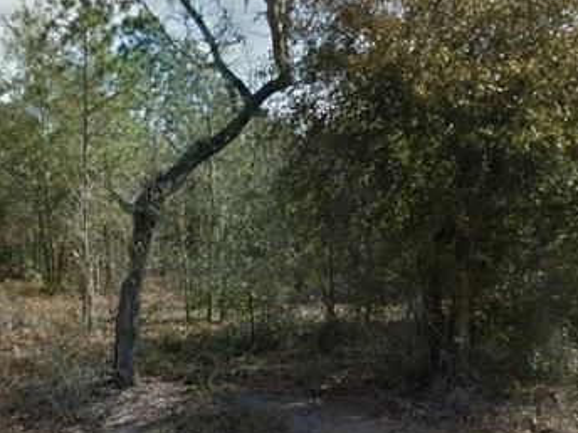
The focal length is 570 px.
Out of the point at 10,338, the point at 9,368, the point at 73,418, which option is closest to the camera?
the point at 73,418

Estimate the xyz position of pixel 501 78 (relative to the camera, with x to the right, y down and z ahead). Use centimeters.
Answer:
(158, -108, 494)

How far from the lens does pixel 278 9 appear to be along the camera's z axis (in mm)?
5914

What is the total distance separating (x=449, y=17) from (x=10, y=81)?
8941 millimetres

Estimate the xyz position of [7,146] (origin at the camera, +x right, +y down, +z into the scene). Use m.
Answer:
(-6.62, -1.65, 12.32)

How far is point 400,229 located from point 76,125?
8402 millimetres

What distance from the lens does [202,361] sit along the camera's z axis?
692cm

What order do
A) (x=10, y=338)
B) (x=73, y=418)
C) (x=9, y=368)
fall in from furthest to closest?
(x=10, y=338)
(x=9, y=368)
(x=73, y=418)

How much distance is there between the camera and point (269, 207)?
6357 millimetres

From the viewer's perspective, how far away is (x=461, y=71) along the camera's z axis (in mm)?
4835

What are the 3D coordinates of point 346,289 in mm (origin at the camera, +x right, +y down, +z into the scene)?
(540, 767, 6259)

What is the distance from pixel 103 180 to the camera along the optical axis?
983cm

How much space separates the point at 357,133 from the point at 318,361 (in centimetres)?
296

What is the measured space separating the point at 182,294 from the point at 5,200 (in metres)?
7.49

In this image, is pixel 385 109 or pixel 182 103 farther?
pixel 182 103

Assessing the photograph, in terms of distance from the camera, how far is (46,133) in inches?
476

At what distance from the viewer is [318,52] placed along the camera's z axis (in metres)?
5.33

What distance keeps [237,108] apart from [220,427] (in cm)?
394

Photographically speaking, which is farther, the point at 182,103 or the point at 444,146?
the point at 182,103

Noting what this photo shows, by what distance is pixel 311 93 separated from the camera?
5494 mm

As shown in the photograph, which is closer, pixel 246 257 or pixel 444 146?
pixel 444 146

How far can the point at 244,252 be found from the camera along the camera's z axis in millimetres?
6827

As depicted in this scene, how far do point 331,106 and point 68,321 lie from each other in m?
5.64
